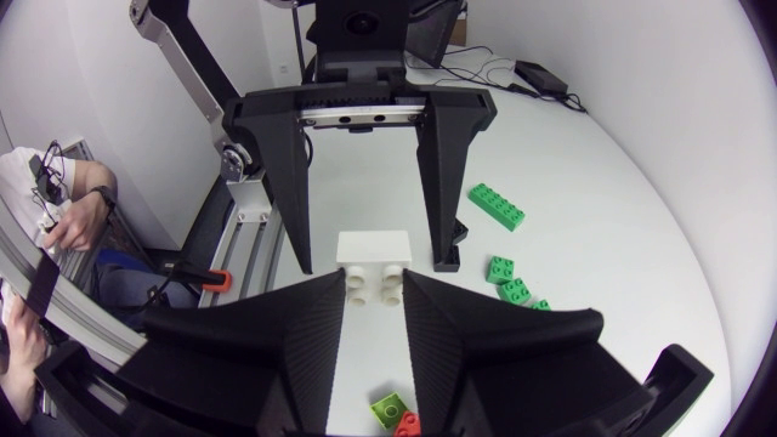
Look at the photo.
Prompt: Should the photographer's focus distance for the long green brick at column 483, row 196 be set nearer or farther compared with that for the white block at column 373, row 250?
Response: farther

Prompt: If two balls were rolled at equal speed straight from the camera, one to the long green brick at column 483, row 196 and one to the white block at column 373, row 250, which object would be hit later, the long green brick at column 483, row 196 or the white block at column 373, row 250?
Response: the long green brick

